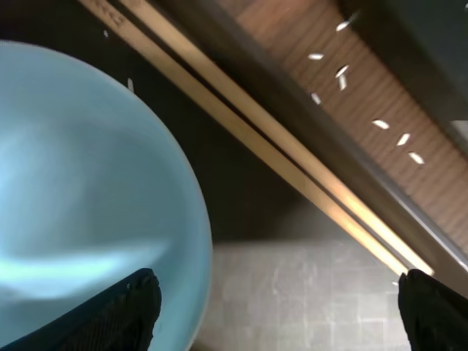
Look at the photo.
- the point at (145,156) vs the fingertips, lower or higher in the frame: Higher
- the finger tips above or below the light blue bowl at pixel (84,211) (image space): Below
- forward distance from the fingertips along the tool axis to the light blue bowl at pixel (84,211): 1.7 in
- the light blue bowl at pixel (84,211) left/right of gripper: Left
